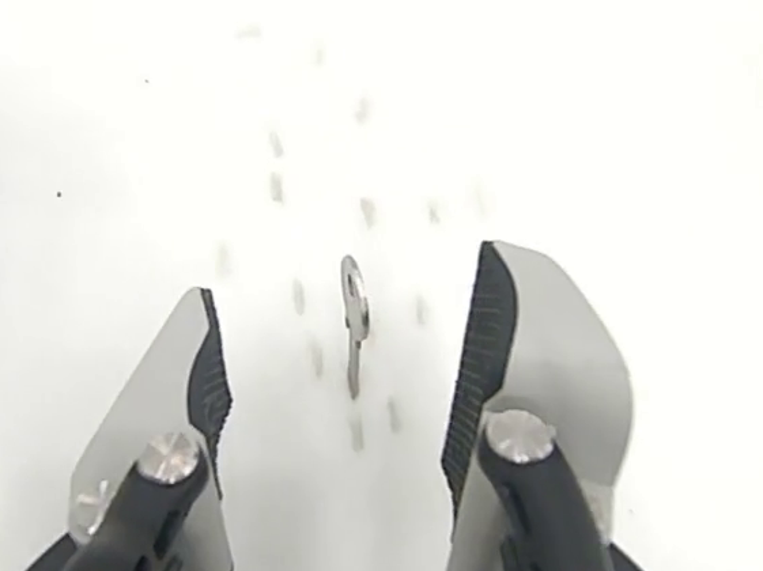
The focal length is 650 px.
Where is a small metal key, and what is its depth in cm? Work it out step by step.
Location: (357, 324)
Edges: (352, 257), (360, 372)
Size in the image = sqrt((360 - 352)^2 + (372 - 257)^2) = 115 px
True size: about 3.0 cm
Depth = focal length * true size / size in the image = 650 * 3.0 / 115 = 17.0 cm
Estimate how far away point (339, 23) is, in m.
0.192
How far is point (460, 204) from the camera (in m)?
0.177
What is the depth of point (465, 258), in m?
0.173
